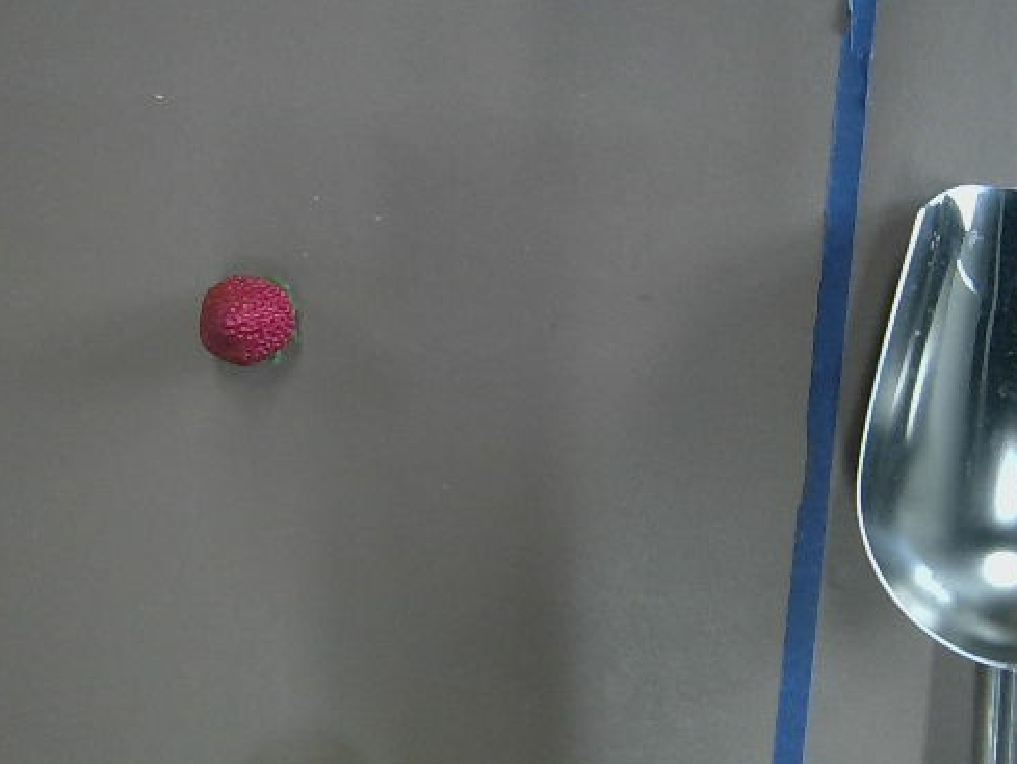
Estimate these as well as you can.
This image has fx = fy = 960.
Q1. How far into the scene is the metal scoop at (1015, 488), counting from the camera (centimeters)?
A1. 29.9 cm

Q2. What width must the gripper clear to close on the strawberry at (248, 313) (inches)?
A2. 1.2 in

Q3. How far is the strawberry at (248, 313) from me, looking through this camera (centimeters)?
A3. 32.2 cm

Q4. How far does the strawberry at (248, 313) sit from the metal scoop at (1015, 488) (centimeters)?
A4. 25.2 cm

